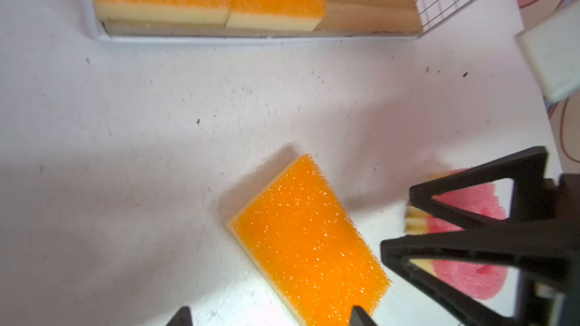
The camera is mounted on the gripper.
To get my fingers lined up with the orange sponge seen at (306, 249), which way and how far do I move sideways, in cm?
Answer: My estimate is 2.5 cm to the right.
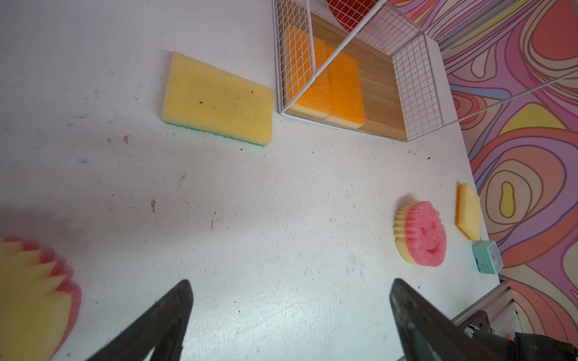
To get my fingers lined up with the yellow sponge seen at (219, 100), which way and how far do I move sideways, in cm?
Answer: My estimate is 7.7 cm to the left.
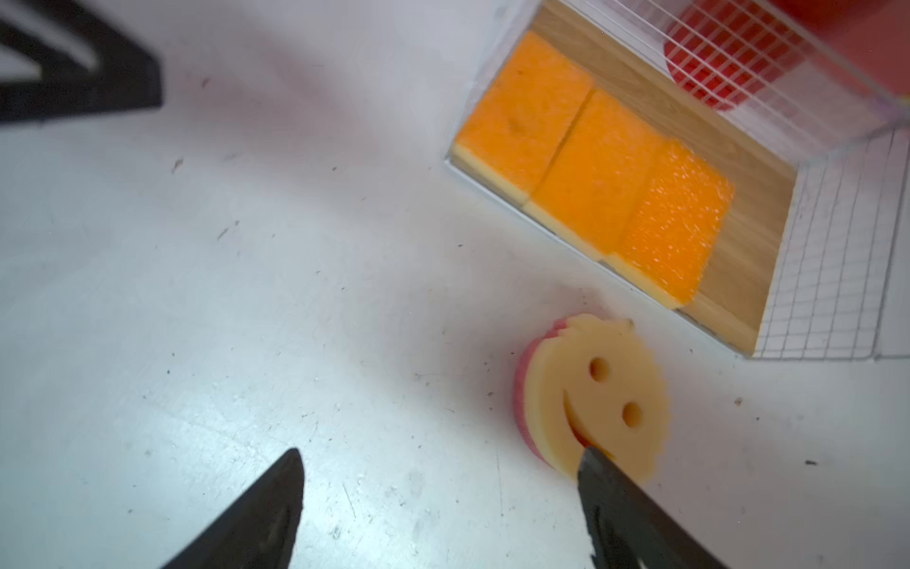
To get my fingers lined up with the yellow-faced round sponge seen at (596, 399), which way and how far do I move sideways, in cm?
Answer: My estimate is 10.6 cm to the right.
